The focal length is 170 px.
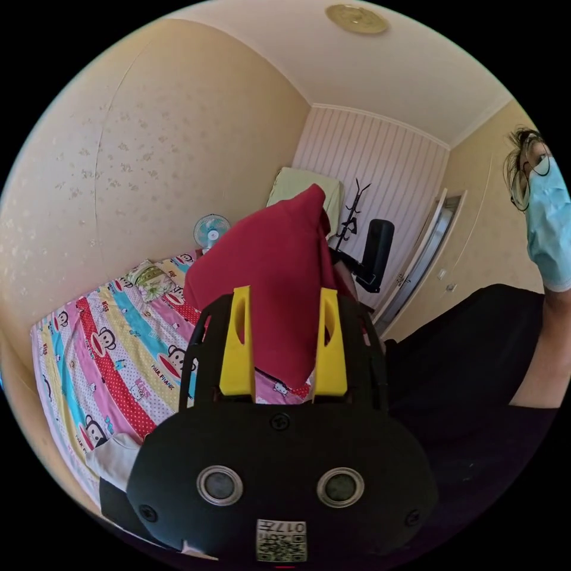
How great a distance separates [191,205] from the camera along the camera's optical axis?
1236 millimetres

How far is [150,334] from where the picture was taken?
0.737 meters

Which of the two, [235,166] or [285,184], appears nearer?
[235,166]

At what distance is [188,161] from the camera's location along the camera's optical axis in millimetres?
961

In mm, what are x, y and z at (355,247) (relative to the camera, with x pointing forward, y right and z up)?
(2183, 960, 610)

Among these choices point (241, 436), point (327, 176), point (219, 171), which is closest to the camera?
point (241, 436)

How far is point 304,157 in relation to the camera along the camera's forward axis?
6.204 ft

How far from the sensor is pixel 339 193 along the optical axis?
72.06 inches

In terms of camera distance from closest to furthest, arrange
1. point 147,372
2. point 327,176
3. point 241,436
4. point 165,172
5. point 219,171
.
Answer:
point 241,436 < point 147,372 < point 165,172 < point 219,171 < point 327,176

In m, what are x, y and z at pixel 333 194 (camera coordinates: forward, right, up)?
(1.841, 0.575, 1.210)

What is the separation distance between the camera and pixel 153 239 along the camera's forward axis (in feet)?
3.540

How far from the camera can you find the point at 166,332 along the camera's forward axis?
2.599 feet

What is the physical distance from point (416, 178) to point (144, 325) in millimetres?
2963

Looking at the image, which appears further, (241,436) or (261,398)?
(261,398)

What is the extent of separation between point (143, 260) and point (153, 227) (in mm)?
289

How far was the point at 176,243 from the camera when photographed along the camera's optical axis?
1310 millimetres

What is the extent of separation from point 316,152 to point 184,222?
189.5 centimetres

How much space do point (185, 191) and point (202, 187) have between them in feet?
0.579

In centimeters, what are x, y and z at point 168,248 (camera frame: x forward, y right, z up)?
(125.7, -106.4, 38.7)

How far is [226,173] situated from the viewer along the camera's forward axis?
134.1 cm

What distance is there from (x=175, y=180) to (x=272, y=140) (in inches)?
49.40

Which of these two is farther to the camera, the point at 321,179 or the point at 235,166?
the point at 321,179

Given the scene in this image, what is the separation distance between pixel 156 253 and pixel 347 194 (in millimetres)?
2255
